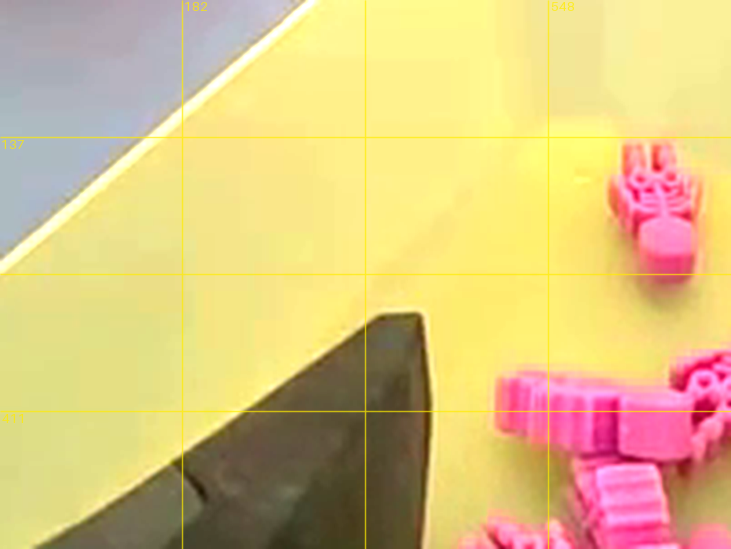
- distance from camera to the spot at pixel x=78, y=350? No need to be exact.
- 182 mm.
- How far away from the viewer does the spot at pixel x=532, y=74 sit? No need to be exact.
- 251 mm.
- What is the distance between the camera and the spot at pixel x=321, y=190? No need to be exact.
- 213 mm.
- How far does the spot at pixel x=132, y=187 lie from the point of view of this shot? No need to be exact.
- 178 mm.
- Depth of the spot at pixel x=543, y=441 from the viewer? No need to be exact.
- 199 mm.
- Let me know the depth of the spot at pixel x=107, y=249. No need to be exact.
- 179 mm.
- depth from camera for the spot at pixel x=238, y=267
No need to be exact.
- 204 mm.
